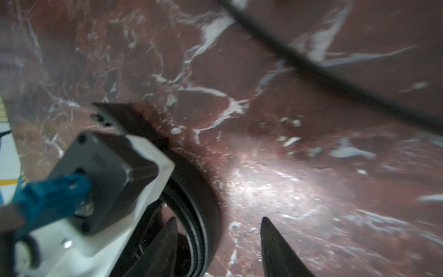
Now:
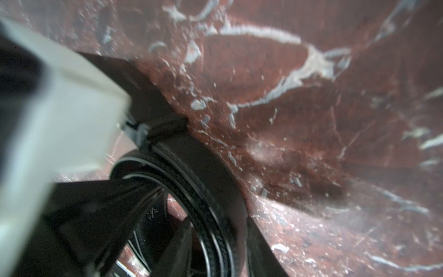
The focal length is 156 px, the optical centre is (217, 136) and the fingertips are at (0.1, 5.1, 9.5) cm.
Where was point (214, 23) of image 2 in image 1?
[182, 84]
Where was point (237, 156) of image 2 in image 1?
[202, 162]
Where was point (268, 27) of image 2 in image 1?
[210, 88]
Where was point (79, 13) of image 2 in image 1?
[93, 73]
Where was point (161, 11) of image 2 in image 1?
[150, 76]
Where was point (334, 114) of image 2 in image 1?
[247, 132]
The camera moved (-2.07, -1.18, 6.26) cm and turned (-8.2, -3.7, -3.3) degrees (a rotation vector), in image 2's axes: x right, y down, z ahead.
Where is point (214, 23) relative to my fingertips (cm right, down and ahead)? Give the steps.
In image 1: (182, 84)
Lens distortion: small
Corrected for the turn = (182, 84) rotated by (8.2, 3.7, 3.3) degrees = (194, 57)
Shift in y = 57 - 23 = 34 px
Pixels from centre = 57 - 136 = -79 px
Depth = (focal length × move down - pixels from centre × move ahead) / shift = (156 × (-1.18) - (-79) × 6.26) / 34 = (-184.08 - (-494.54)) / 34 = 310.46 / 34 = 9.1 cm
Right of the camera ≈ -0.2 cm
Down from the camera ≈ -6.2 cm
From the fingertips = (right, down, depth) - fingertips = (-0.2, -6.2, 9.1) - (0.1, 5.1, 9.5) = (-0.3, -11.3, -0.4) cm
Between the fingers? no
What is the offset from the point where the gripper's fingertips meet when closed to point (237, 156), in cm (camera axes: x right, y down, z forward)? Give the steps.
In image 1: (202, 162)
Lens distortion: small
Corrected for the turn = (202, 162) rotated by (8.2, 3.7, 3.3) degrees = (211, 139)
Shift in x = 211 - 237 = -26 px
Pixels from centre = 211 - 217 = -6 px
Depth = (focal length × move right - pixels from centre × move ahead) / shift = (156 × (-2.07) - (-6) × 6.26) / (-26) = (-322.92 - (-37.56)) / (-26) = -285.36 / (-26) = 11.0 cm
Right of the camera = (x - centre x) × depth / focal length = (237 - 217) × 11.0 / 156 = 1.4 cm
Down from the camera = (y - centre y) × depth / focal length = (156 - 136) × 11.0 / 156 = 1.4 cm
From the fingertips = (right, down, depth) - fingertips = (1.4, 1.4, 11.0) - (0.1, 5.1, 9.5) = (1.3, -3.7, 1.5) cm
Between the fingers? no
